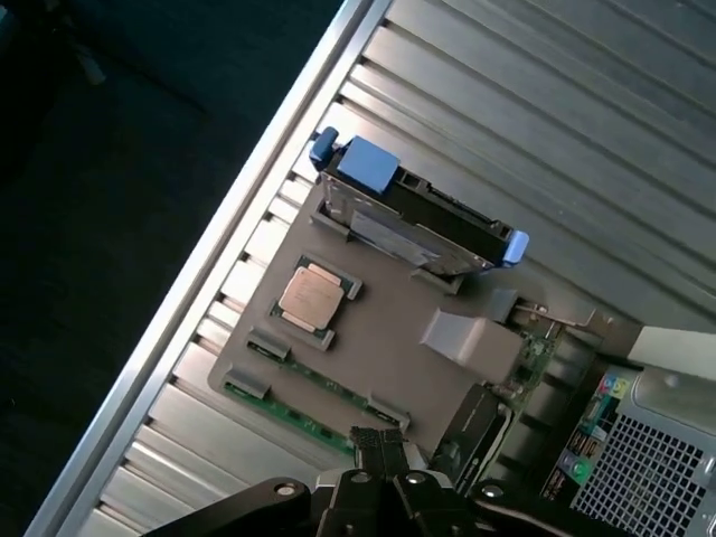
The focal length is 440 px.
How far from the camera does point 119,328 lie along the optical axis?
119.4 cm

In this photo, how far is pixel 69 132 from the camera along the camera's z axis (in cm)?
122.7

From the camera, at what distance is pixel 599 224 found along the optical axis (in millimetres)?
388

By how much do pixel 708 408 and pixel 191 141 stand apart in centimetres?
126.1

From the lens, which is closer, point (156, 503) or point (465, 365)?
point (465, 365)

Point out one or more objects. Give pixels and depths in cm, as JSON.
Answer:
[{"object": "green ram", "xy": [292, 407], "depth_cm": 36.4}]

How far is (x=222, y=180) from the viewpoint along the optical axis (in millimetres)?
1221

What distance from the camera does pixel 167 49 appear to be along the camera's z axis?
1.245 meters

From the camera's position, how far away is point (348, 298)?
35.8cm

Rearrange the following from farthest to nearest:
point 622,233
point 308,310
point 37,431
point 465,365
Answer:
point 37,431 → point 622,233 → point 308,310 → point 465,365

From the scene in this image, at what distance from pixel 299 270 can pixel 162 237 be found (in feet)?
3.252

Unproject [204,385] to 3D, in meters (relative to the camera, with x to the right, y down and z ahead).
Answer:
(-0.129, 0.094, 0.370)

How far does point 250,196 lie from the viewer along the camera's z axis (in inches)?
14.91

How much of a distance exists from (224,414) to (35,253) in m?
1.156

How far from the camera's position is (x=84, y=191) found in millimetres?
1218

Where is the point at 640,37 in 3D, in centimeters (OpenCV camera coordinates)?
(25.8, -21.5, 39.6)

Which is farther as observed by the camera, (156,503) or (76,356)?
(76,356)

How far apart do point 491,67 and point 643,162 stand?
0.528ft
